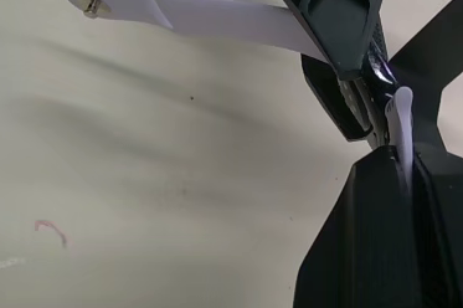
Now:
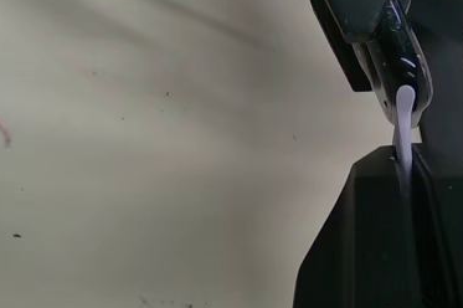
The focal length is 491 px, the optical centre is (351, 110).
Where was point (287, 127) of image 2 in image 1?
[284, 211]
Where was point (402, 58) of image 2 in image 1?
moved
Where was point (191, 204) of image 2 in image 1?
[209, 283]
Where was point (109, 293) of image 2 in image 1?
out of view
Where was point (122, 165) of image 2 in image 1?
[152, 255]
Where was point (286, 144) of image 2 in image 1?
[284, 226]
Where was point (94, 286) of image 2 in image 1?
out of view
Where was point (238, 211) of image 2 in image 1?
[248, 286]
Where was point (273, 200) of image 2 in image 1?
[276, 275]
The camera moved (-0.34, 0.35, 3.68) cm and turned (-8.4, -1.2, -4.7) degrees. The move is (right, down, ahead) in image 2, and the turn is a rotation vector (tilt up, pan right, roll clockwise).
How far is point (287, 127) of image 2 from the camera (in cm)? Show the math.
Same point in image 1: (284, 211)
Lens distortion: small
Without the rotation = (284, 211) rotated by (8.4, 1.2, 4.7) degrees = (291, 132)
Shift in y = 132 - 127 = 5 px, too small to triangulate
Estimated depth: about 17.8 cm
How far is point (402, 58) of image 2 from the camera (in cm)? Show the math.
Same point in image 1: it moved, so can't triangulate
Estimated depth: about 9.6 cm
